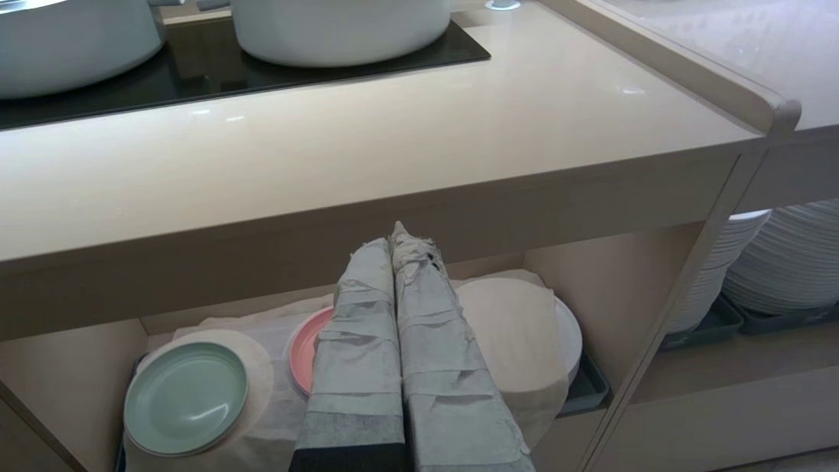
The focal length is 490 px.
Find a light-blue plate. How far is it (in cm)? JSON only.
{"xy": [187, 391], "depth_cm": 77.3}
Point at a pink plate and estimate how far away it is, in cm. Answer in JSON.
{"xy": [303, 339], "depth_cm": 82.0}
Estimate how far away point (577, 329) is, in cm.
80.5
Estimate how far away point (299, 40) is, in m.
0.607
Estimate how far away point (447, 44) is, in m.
0.673
